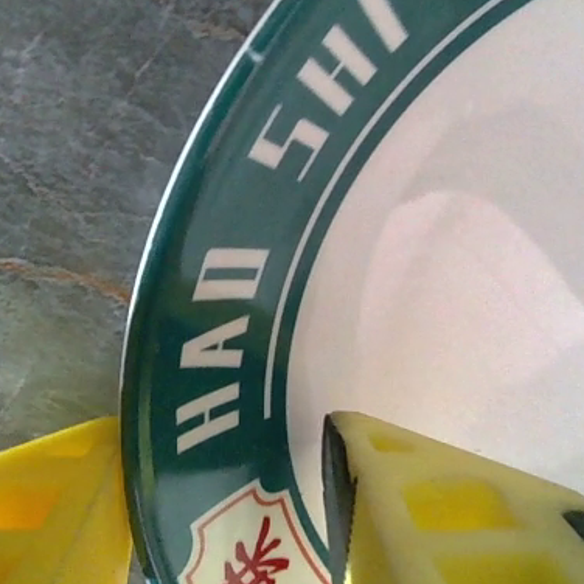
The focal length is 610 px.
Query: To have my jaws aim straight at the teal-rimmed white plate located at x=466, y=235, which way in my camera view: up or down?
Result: up
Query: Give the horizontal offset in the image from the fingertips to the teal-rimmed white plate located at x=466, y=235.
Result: right: 0.037 meters
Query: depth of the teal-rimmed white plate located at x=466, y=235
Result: 0.097 meters
